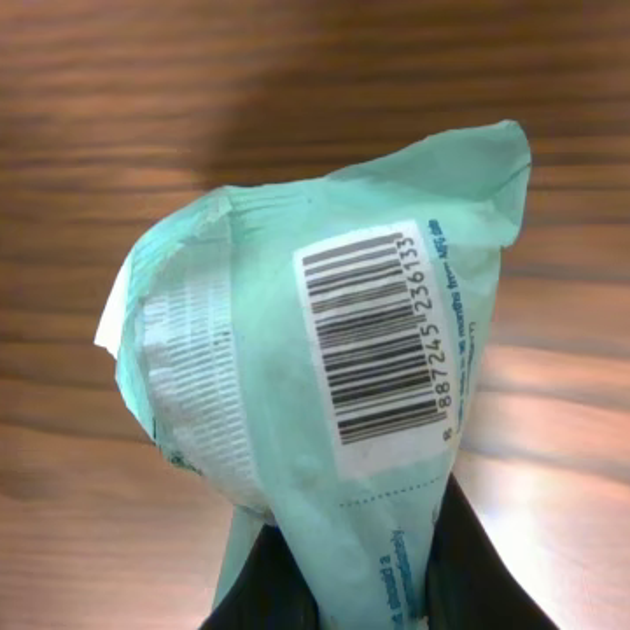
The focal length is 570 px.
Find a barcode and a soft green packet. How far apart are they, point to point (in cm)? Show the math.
Barcode: pixel (371, 300), depth ≈ 6.9 cm
Soft green packet: pixel (294, 326), depth ≈ 7.0 cm
Offset across the image ≈ 1.0 cm
Depth offset = 7.0 − 6.9 = 0.1 cm
Total distance = √(offset across the image² + depth offset²) = √(1.0² + 0.1²) = 1.0 cm
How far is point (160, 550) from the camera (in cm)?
16.1
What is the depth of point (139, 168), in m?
0.141
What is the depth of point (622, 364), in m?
0.135
